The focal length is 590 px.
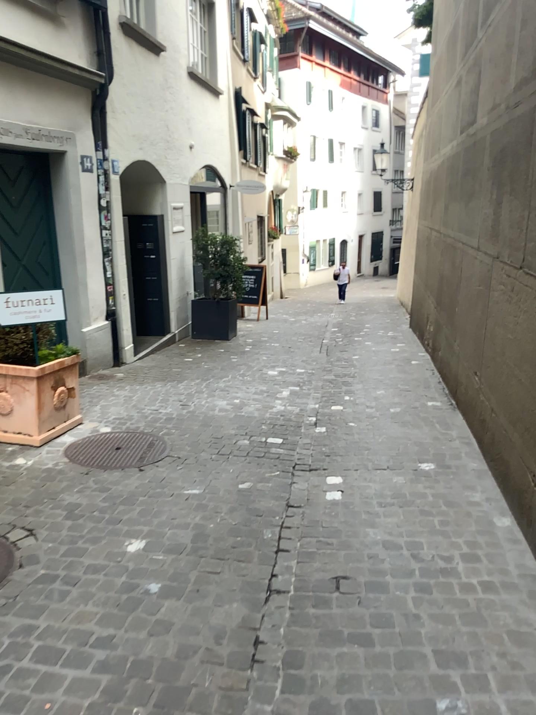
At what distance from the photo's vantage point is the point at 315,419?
4.76 m

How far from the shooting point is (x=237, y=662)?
6.78 feet

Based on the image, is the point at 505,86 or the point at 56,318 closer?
the point at 505,86

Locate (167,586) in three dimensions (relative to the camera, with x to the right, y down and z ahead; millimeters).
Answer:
(-417, 993, 2484)

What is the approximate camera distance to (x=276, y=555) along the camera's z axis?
2.75m

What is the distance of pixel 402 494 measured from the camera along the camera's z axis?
11.0 feet

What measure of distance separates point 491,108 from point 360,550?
9.72 feet

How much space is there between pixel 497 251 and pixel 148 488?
265cm

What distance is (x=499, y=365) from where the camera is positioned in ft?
12.0

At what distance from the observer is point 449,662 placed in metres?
2.02

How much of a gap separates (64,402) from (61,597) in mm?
2157

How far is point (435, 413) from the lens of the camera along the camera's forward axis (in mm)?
4812

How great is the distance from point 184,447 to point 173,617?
191 cm

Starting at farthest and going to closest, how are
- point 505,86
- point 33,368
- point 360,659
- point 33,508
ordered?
1. point 33,368
2. point 505,86
3. point 33,508
4. point 360,659

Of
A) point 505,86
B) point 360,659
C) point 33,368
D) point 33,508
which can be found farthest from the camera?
point 33,368

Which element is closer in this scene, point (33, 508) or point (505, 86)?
point (33, 508)

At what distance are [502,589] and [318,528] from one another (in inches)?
36.1

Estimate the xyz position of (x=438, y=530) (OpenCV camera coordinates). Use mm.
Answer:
(847, 894, 2924)

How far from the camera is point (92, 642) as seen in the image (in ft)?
7.01

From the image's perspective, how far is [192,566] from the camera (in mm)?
2637

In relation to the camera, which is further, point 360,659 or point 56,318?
point 56,318

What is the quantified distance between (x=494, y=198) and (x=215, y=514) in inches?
107

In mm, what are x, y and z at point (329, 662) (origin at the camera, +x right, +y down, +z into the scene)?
(217, 1083, 2055)
